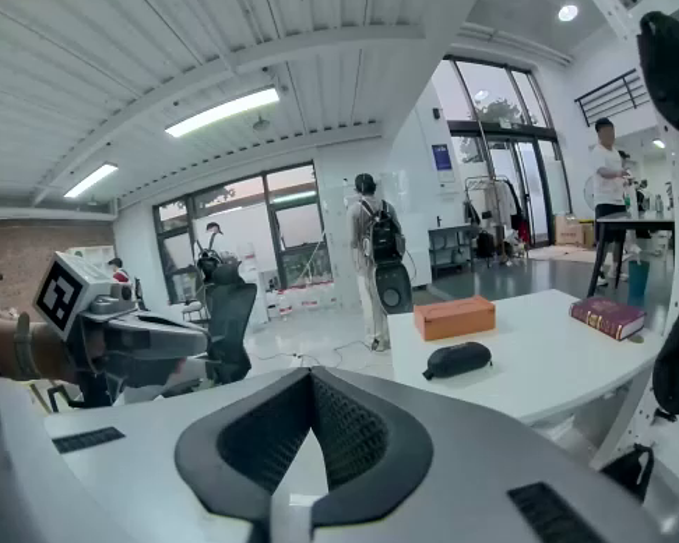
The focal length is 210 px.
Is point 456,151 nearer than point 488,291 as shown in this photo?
No

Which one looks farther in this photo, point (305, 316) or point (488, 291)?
point (305, 316)

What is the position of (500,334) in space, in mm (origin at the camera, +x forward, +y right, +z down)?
(576, 506, 198)

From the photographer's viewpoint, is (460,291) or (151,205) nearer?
(460,291)

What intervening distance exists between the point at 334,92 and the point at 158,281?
437.4 centimetres

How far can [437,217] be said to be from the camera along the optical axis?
3270mm

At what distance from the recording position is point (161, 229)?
3265mm

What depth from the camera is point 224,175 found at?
10.376ft

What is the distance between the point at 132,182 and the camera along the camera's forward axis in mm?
2639

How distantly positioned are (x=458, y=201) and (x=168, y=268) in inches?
215.27

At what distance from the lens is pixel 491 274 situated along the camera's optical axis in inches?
110.79

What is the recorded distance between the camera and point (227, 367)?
1206mm

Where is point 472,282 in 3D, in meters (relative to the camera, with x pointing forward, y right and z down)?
(2.680, 1.821, 0.163)

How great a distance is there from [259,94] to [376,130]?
2141mm

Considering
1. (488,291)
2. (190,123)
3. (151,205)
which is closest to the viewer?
(190,123)

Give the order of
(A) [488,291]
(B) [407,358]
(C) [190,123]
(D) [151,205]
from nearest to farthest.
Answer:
(B) [407,358]
(C) [190,123]
(A) [488,291]
(D) [151,205]

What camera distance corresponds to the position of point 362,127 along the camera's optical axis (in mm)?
2998

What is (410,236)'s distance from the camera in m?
2.96

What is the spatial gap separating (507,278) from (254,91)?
3.64 m

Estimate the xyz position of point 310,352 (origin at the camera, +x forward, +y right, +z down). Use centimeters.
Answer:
(216.2, -29.4, 86.5)

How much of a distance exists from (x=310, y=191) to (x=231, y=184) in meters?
1.45

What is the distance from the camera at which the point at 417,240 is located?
296.3 cm

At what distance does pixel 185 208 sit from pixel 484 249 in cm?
538.3
